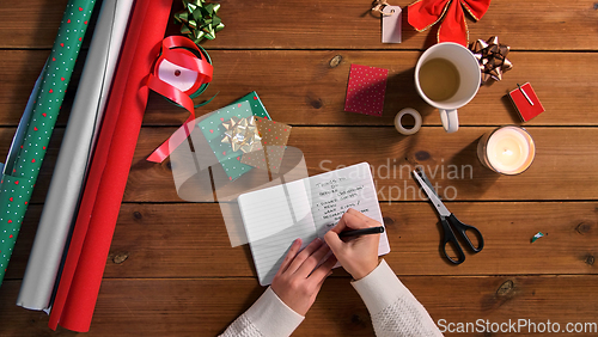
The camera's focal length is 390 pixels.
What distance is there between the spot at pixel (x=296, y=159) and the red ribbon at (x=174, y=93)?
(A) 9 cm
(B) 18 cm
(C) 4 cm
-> B
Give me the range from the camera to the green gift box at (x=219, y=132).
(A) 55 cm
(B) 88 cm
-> A
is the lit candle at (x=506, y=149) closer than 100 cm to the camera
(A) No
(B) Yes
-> B
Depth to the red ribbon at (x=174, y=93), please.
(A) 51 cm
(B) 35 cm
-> A
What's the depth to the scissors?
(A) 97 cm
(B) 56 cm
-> B
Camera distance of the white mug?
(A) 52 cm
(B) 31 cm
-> A
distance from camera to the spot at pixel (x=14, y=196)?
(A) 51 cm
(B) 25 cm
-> A
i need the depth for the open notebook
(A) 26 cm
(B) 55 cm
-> B
